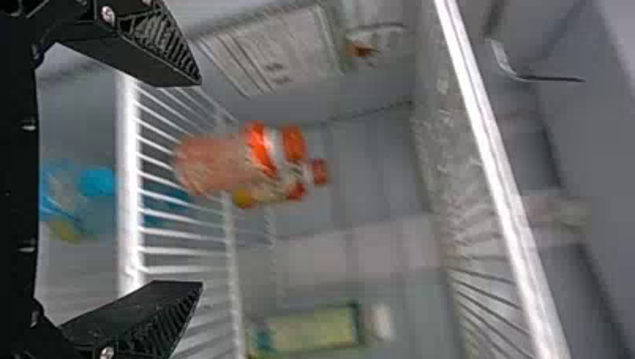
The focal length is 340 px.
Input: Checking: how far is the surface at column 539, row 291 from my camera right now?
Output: 20.2 centimetres.
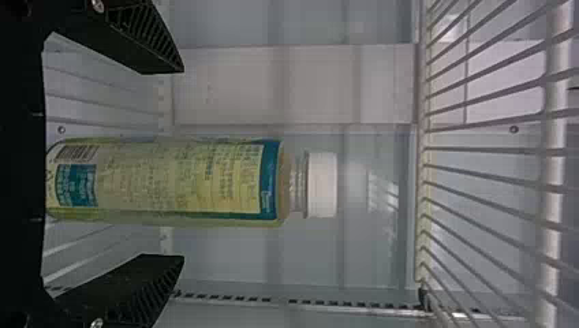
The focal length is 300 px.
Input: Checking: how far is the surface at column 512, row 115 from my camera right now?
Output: 30.3 centimetres.
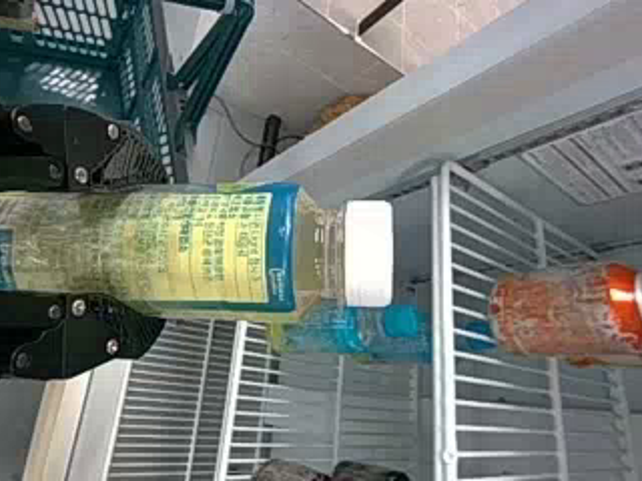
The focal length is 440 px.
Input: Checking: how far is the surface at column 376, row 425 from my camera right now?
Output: 68.9 centimetres.
